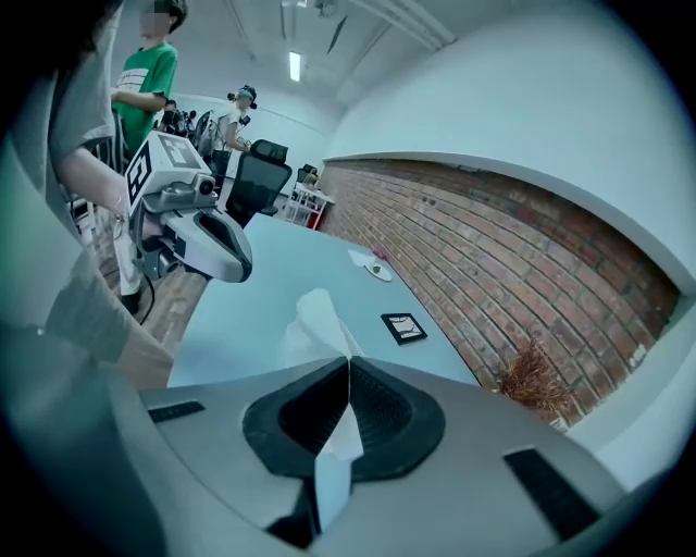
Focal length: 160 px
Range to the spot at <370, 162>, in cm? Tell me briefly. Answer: Its depth is about 158.0 cm.
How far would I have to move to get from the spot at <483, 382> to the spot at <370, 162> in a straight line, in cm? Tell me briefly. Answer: roughly 201.7 cm
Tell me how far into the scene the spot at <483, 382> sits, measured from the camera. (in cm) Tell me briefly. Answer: Somewhere near 42.7 cm.
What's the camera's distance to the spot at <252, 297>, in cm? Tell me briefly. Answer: Its depth is about 35.1 cm.
